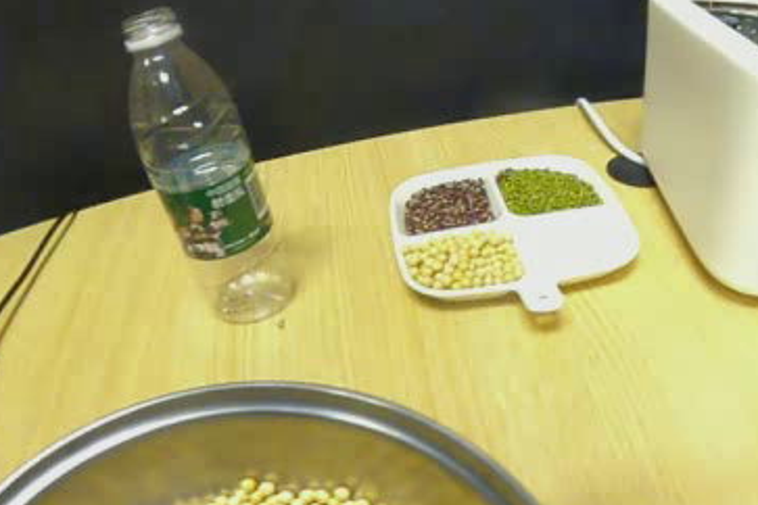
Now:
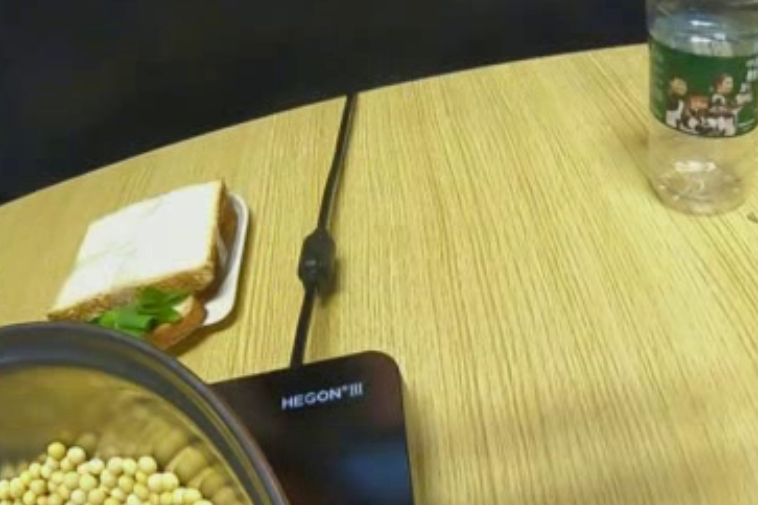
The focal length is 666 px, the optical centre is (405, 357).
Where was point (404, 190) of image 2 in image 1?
[56, 302]
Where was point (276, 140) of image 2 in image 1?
[9, 253]
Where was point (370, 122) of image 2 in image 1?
[69, 239]
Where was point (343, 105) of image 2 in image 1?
[54, 225]
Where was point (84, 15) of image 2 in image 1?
out of view
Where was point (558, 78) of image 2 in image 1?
hidden
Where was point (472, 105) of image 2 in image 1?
[145, 221]
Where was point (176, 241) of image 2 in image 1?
out of view
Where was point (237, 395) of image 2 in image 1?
out of view
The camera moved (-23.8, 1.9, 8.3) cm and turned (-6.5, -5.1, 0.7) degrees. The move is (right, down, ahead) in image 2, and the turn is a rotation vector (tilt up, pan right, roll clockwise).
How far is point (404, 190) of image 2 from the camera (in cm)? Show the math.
Match in image 1: (56, 302)
Lens distortion: too large to triangulate
Estimated depth ≈ 41.6 cm
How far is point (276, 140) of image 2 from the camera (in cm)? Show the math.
Match in image 1: (9, 253)
Lens distortion: too large to triangulate
Estimated depth ≈ 49.9 cm
